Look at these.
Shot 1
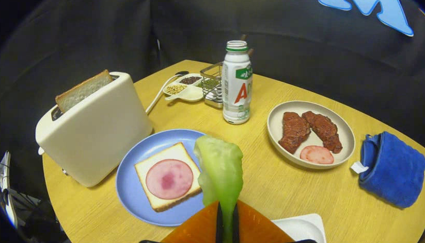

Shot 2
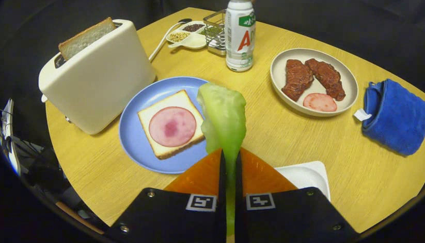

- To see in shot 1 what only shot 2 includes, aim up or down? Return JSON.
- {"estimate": "down"}
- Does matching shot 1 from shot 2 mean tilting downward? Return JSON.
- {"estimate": "no"}
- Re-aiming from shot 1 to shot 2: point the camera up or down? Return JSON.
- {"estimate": "down"}
